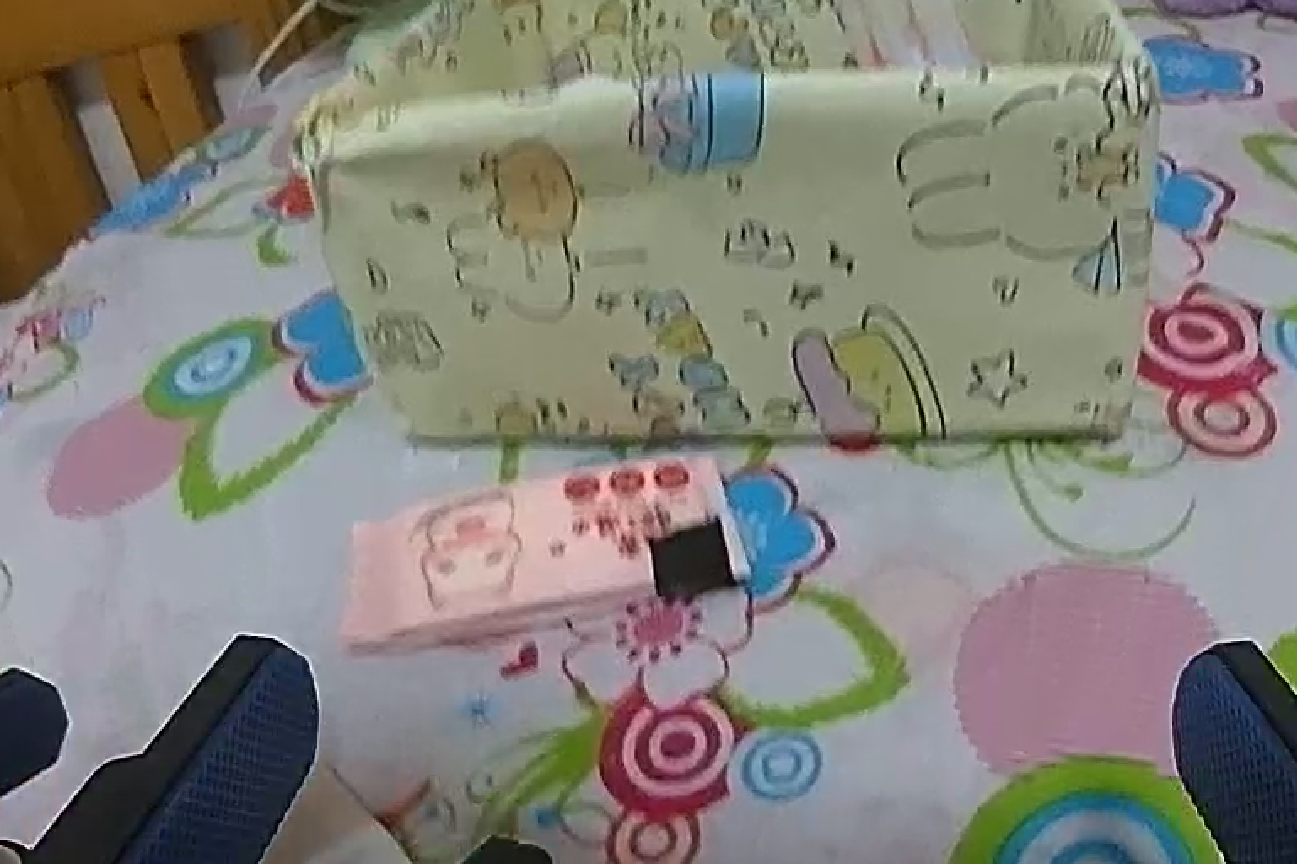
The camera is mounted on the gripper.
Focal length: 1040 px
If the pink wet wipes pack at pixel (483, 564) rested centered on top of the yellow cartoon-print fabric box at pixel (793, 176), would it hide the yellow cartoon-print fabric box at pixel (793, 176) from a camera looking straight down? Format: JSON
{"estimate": "no"}

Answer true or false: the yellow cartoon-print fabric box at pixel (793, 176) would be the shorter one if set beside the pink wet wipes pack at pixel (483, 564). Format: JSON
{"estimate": "false"}

